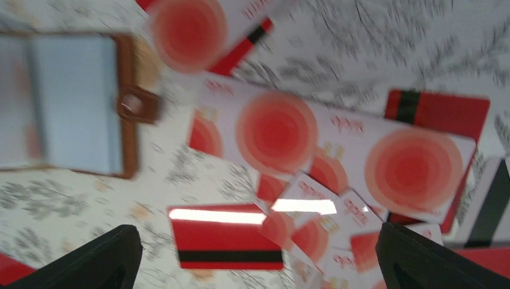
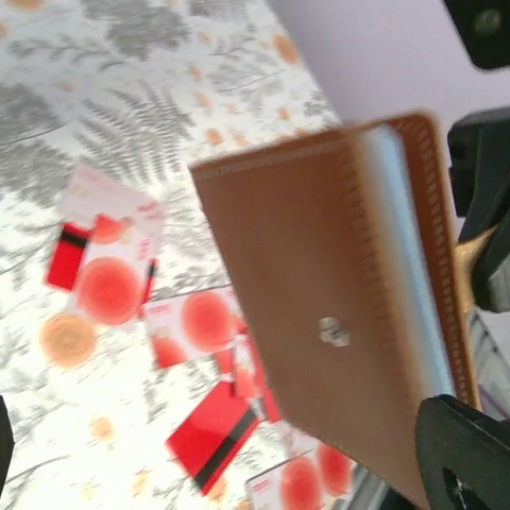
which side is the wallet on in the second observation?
right
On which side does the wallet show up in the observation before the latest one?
left
